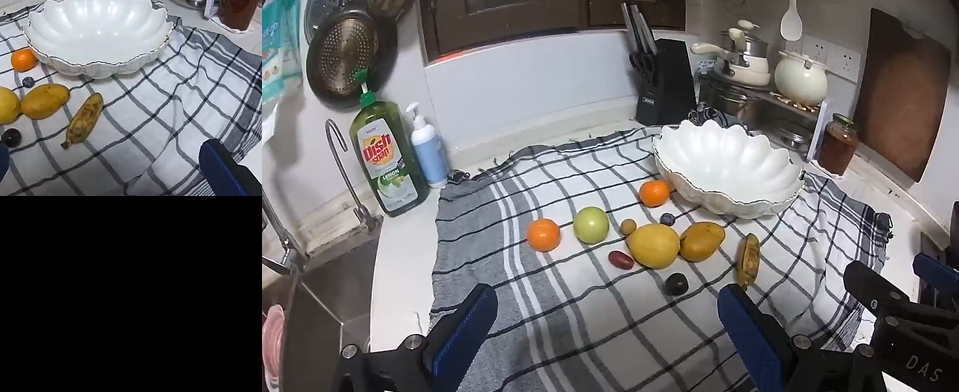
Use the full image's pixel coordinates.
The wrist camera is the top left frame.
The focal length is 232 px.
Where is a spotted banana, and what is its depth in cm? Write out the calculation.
Location: (84, 119)
Opposite edges: (74, 115), (93, 127)
Size in the image = √((93 - 74)² + (127 - 115)²) = 22 px
Physical size ≈ 3.0 cm
Depth = focal length × physical size / size in the image = 232 × 3.0 / 22 = 31.6 cm
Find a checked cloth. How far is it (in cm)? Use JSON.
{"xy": [85, 182], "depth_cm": 26.1}
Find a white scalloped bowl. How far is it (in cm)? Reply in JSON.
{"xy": [97, 34], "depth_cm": 50.9}
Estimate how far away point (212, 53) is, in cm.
45.3
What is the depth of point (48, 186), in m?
0.254
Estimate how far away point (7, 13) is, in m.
0.622
